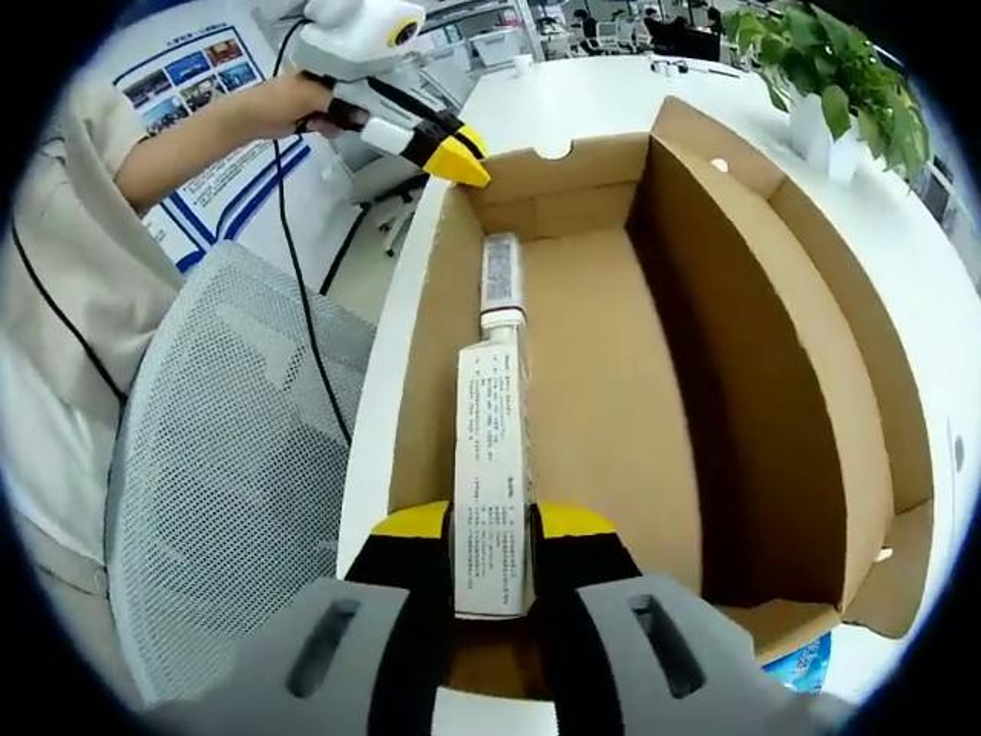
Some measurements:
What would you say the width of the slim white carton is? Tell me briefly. About 2.8cm, judging by the image.
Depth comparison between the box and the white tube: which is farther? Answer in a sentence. I'd go with the white tube.
